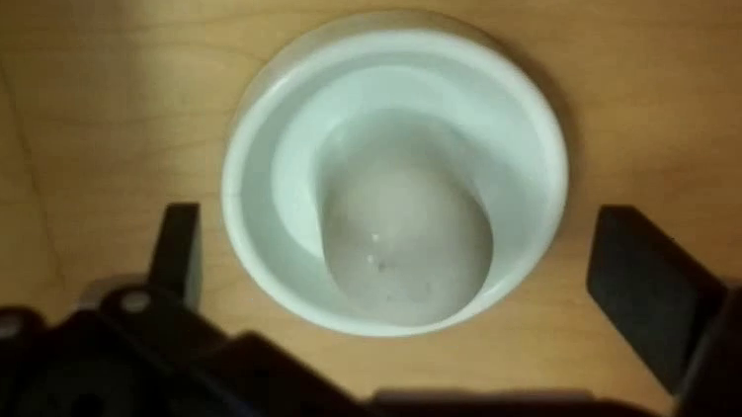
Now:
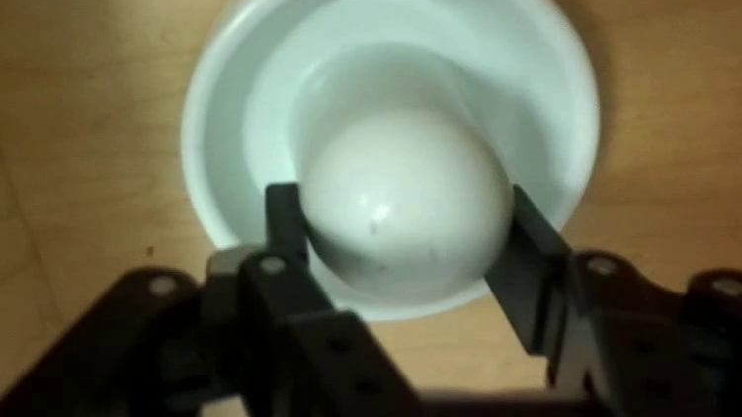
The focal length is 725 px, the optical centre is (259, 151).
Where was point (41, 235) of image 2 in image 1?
[65, 257]
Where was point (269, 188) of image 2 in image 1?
moved
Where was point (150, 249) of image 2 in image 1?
hidden
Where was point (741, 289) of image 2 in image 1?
on the gripper
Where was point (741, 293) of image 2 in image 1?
on the gripper
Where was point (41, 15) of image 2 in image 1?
[80, 76]
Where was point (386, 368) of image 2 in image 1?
on the gripper
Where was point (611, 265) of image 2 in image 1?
on the gripper
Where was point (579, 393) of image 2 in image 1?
on the gripper
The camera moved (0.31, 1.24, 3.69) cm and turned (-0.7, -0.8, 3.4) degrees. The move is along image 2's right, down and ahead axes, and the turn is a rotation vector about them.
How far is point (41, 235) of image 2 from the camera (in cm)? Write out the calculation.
In image 1: (65, 257)
Lens distortion: small
Without the rotation = (65, 257) rotated by (0.7, 0.8, -3.4) degrees = (82, 259)
Shift in x = 82 − 41 = 41 px
Pixels from centre = 82 − 259 = -177 px
Depth = (focal length × move right − pixels from centre × move ahead) ÷ shift = (725 × 0.31 − (-177) × 3.69) ÷ 41 = (224.75 − (-653.13)) ÷ 41 = 877.88 ÷ 41 = 21.4 cm
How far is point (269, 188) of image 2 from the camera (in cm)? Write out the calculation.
In image 1: it moved, so can't triangulate
Depth by eye ≈ 15.9 cm
